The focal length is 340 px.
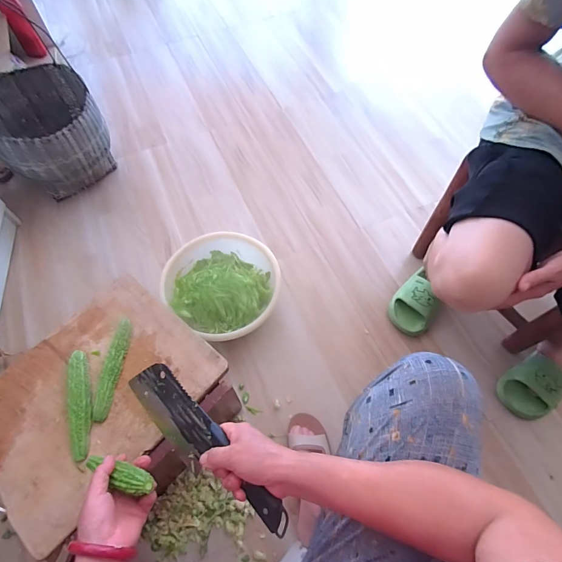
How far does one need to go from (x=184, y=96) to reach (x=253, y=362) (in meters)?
1.046

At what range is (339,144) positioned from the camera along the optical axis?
1.191 metres

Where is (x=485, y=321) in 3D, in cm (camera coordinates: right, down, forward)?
(51.3, 10.8, 87.1)

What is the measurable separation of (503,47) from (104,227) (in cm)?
99.8

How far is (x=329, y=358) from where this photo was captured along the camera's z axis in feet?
2.724

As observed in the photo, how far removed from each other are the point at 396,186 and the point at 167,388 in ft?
3.104

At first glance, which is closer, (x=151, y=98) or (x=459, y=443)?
(x=459, y=443)

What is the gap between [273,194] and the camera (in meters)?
1.064

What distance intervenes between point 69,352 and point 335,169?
920 millimetres

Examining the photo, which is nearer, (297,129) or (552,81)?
(552,81)

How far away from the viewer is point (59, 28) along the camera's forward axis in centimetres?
147.3

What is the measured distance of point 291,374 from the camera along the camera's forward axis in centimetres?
81.3

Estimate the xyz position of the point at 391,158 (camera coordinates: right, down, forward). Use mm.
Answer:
(358, -390, 1169)

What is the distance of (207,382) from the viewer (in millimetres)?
566

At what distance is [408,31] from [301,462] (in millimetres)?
1879

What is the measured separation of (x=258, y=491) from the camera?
1.203ft

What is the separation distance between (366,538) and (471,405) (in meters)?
0.195

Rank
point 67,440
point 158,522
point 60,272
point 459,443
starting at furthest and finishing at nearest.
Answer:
point 60,272, point 158,522, point 67,440, point 459,443

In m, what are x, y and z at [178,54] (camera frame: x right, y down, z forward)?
(-0.410, -0.882, 1.416)

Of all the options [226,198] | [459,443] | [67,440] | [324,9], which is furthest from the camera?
[324,9]

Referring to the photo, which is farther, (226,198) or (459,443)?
(226,198)

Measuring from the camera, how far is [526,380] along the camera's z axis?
0.763 metres

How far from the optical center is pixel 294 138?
1183mm
